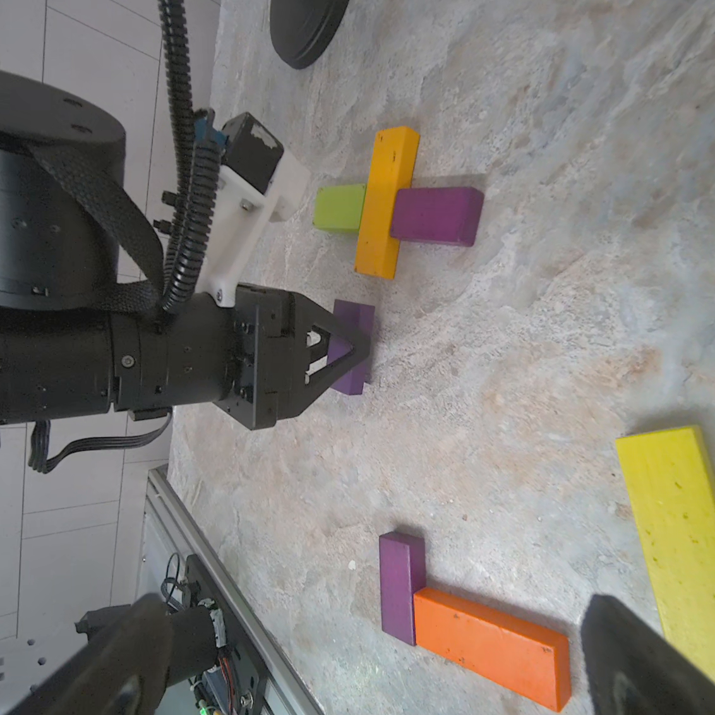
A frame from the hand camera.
### How much do the fingers need to go left or right to get in line with the orange-yellow block at <505, 648>? Use a full sentence.
The left/right displacement of the orange-yellow block at <505, 648> relative to the tool tip is 2.6 in to the right.

### Is the arm lined up on the side purple block at <400, 548>, give or take 2 in?
no

### How far is the long yellow block at <707, 617> laterally from where the fingertips are? Use a full sentence.
The side offset from the fingertips to the long yellow block at <707, 617> works out to 4.9 in to the right.

### how much further forward from the gripper tips to the long yellow block at <707, 617>
Use a full sentence.
The axial distance from the jaws to the long yellow block at <707, 617> is 1.7 in.

### How far away does the side purple block at <400, 548> sit from the point where this was shot? Use a full sentence.
The range from the camera to the side purple block at <400, 548> is 10.9 in.

### What advance is still needed to bring the fingertips level with the orange-yellow block at <505, 648>? Use a full sentence.
The forward offset of the orange-yellow block at <505, 648> from the gripper's fingertips along the gripper's axis is 3.0 in.

